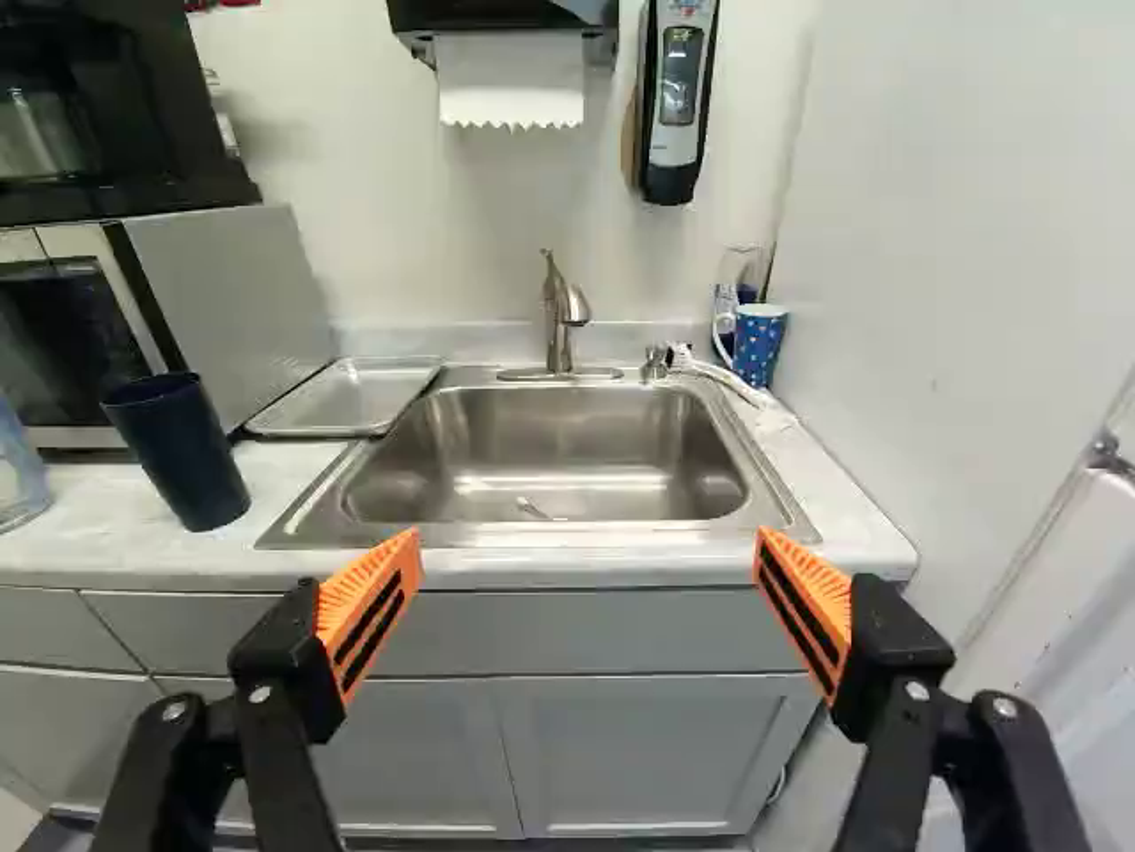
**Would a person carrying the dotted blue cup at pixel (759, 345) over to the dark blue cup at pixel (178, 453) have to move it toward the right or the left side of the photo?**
Left.

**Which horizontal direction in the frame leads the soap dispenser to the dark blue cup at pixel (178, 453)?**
Left.

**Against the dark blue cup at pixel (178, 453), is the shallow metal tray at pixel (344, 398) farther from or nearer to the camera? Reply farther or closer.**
Farther.

